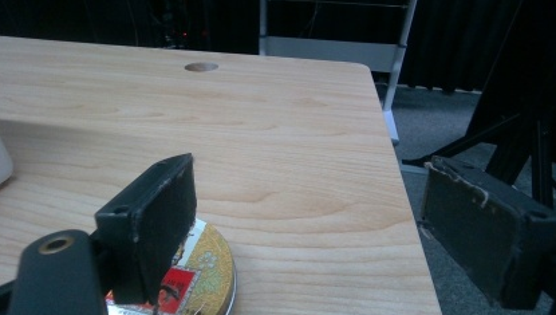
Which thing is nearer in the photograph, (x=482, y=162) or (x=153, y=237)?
(x=153, y=237)

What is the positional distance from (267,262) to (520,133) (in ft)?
3.935

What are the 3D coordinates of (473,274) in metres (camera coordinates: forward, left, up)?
(0.075, -0.051, -0.030)

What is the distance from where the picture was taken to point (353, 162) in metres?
0.230

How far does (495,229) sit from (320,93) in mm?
297

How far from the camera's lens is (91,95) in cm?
32.7

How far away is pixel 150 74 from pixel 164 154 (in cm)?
21.1

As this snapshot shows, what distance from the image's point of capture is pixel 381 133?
27.0cm

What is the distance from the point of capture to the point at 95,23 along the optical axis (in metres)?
1.651

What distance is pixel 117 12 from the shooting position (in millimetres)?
1593

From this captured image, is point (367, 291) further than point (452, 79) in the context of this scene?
No

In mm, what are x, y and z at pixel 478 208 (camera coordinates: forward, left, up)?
(72, -50, -13)

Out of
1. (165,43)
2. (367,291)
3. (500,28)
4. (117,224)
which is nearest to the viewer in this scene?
(117,224)

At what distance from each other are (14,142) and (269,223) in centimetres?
23.1

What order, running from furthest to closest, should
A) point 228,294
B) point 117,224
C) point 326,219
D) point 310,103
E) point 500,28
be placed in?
point 500,28 > point 310,103 > point 326,219 > point 228,294 > point 117,224

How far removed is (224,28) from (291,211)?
194.1 centimetres

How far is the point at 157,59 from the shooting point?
44.8 cm

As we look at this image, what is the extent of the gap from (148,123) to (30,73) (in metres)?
0.246

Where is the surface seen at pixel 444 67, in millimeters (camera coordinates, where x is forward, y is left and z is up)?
(2026, -1166, 630)

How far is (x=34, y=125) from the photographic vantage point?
268 millimetres

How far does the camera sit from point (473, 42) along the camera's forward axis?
1930 mm

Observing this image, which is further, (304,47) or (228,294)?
(304,47)

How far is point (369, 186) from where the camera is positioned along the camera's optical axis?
0.205 m
